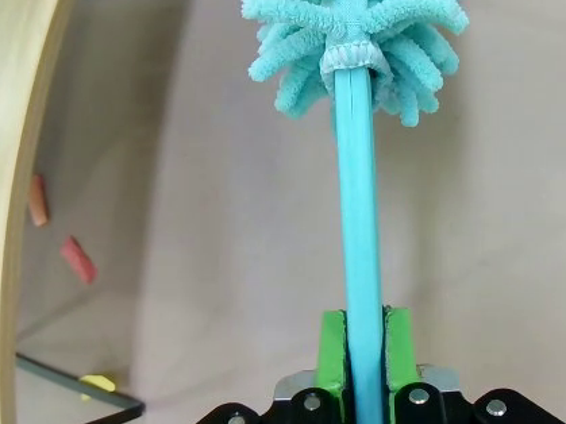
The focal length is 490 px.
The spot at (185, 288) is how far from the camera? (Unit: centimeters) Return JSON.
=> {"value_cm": 38.7}
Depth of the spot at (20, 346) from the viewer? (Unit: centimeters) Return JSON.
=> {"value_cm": 44.5}
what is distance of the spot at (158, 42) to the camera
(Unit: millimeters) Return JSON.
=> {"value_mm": 428}
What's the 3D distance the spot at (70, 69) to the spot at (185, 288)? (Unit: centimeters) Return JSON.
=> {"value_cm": 26.4}
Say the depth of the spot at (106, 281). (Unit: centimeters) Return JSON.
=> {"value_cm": 41.5}
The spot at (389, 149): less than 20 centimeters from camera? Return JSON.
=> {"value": false}
